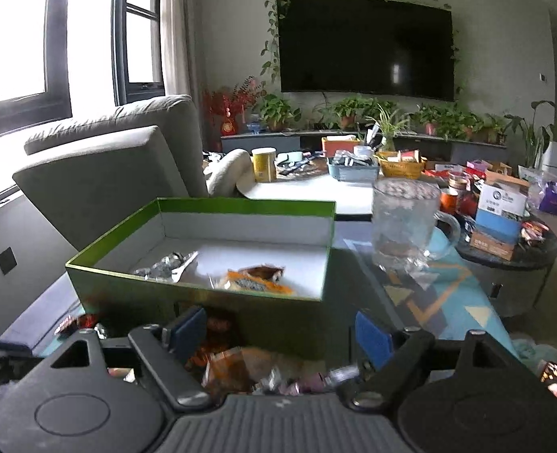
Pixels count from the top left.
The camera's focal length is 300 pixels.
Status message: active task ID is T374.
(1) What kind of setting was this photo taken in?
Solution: An indoor room like a living room
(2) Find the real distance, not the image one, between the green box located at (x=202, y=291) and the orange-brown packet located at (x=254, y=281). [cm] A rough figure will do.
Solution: 6
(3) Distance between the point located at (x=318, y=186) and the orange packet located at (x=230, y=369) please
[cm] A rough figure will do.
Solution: 87
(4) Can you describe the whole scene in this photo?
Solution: A black gripper reaches towards a table holding an open green box with a few items inside, some wrapped items in front of it and a clear glass mug to the right. Behind the table are a grey armchair, a cluttered surface with boxes and containers, and many potted plants. A large dark screen hangs on the far wall, and windows let in light on the left.
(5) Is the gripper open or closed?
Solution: Open
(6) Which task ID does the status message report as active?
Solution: The active task ID is T374.
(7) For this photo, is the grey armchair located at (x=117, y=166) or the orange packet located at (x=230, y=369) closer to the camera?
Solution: orange packet
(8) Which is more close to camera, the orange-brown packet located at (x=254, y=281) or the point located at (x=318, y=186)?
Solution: orange-brown packet
